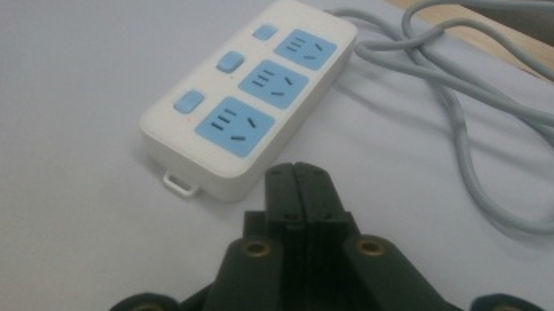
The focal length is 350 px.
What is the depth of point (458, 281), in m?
0.186
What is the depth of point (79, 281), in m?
0.174
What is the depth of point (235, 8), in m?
0.313
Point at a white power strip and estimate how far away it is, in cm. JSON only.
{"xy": [219, 125], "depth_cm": 19.6}
